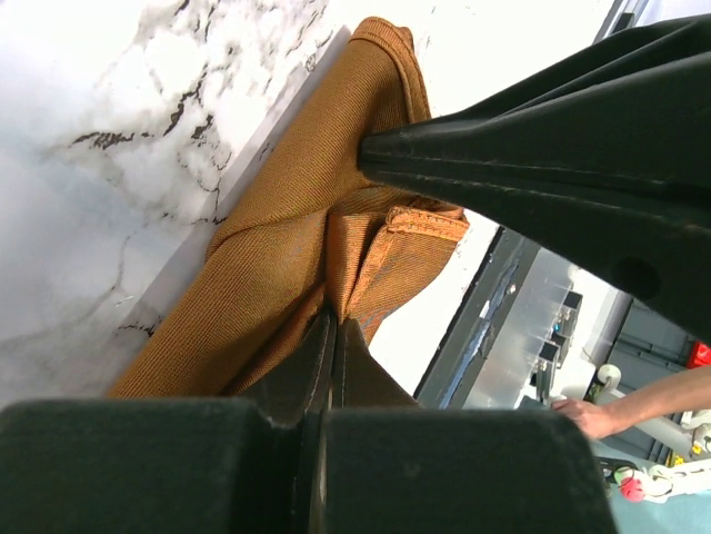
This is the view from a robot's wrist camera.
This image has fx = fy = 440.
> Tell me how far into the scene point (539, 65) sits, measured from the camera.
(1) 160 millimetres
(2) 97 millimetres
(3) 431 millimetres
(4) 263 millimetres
4
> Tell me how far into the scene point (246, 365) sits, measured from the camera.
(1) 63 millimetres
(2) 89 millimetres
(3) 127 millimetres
3
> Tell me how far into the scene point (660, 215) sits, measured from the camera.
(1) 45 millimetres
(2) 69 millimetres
2
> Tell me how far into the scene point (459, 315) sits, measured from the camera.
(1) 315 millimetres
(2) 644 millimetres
1
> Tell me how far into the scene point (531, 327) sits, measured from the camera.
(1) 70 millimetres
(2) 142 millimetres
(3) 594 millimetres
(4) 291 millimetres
3
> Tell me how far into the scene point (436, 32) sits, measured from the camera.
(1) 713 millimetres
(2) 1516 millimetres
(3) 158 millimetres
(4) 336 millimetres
3
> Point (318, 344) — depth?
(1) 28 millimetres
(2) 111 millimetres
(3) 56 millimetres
2
